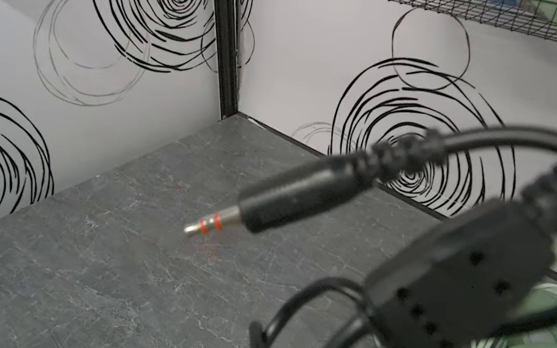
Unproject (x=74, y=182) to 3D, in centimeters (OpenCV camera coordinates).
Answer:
(-38.0, 1.5, 74.1)

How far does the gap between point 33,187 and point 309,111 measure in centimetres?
51.9

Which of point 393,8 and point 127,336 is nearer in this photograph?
point 127,336

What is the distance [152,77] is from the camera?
0.784 m

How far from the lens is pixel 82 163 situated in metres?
0.738

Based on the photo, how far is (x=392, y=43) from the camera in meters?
0.651

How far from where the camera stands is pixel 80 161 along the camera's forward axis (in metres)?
0.734

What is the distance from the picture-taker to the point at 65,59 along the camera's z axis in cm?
65.5

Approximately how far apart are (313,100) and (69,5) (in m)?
0.445

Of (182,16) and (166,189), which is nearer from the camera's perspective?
(166,189)

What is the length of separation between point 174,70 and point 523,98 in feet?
1.972

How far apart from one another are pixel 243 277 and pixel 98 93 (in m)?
0.424

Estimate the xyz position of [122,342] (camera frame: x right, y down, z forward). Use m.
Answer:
(-0.175, 0.176, 0.445)

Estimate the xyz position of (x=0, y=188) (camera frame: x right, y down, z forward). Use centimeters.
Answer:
(-45.7, 2.2, 64.7)

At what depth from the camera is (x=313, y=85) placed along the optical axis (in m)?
0.787

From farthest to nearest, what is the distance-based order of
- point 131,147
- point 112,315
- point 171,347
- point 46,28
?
point 131,147
point 46,28
point 112,315
point 171,347

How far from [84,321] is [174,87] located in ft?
1.610

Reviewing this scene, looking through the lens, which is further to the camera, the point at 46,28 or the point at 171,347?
the point at 46,28

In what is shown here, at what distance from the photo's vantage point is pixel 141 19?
72.7 cm

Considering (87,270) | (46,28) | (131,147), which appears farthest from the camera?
(131,147)

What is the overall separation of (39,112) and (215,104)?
37.1 centimetres

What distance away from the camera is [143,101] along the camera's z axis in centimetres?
78.8

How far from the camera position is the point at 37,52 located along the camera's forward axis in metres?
0.620
